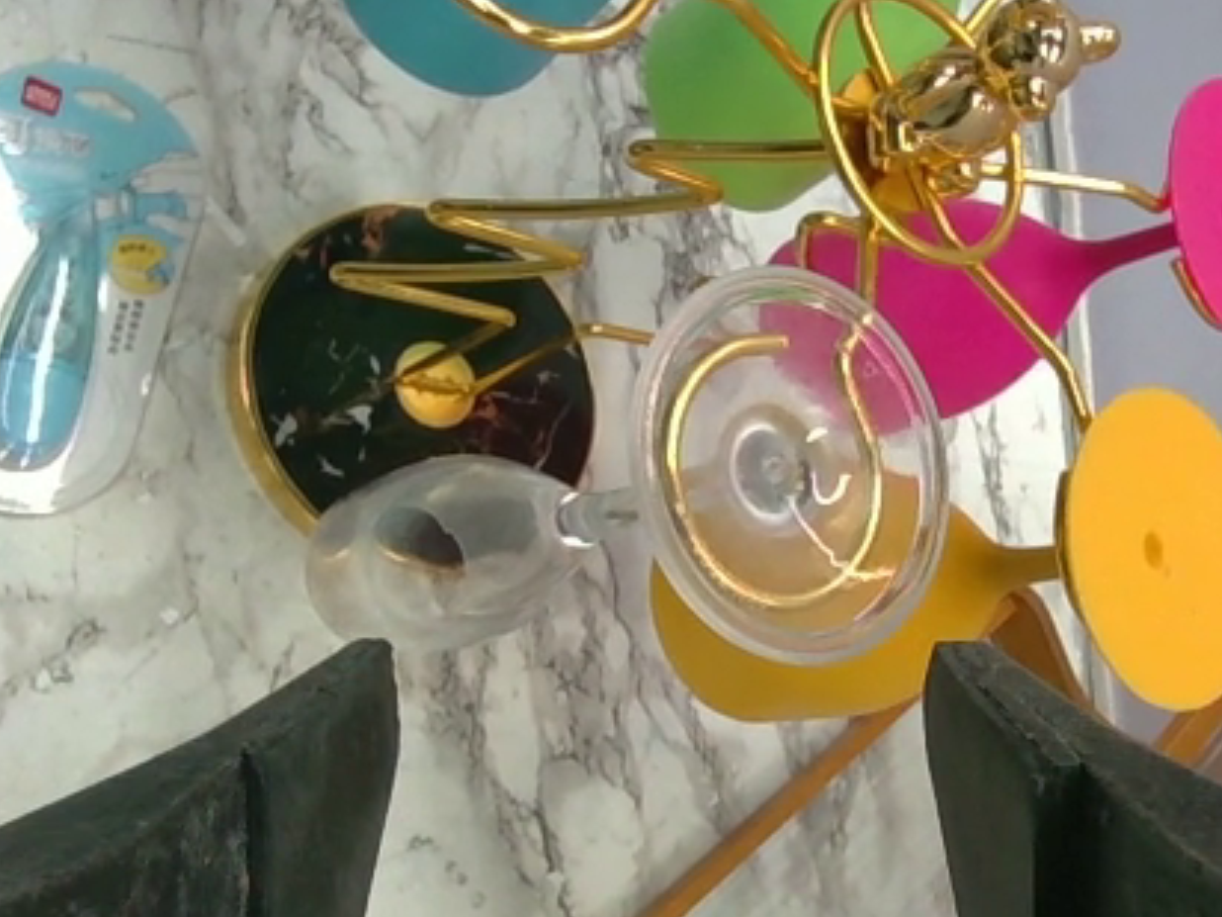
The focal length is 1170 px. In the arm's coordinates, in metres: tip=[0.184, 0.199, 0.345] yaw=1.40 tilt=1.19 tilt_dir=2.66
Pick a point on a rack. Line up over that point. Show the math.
Rack: at (401, 366)
Where the gripper would land: (110, 725)
Offset right in the picture ≈ 0.090 m
Offset up in the picture ≈ 0.143 m
Picture right, in the arm's axes = (cos(yaw), sin(yaw)) = (cos(1.40), sin(1.40)) = (0.170, 0.985)
Picture up, in the arm's axes = (-sin(yaw), cos(yaw)) = (-0.985, 0.170)
Move = offset right · picture right + offset up · picture up = 0.090 · (0.170, 0.985) + 0.143 · (-0.985, 0.170) = (-0.126, 0.113) m
Goal = tip + move = (0.184, 0.199) + (-0.126, 0.113) = (0.058, 0.312) m
Length of the move = √((-0.126)² + 0.113²) = 0.169 m
Already lined up (within 0.02 m)? 0.169 ≥ 0.02, so no
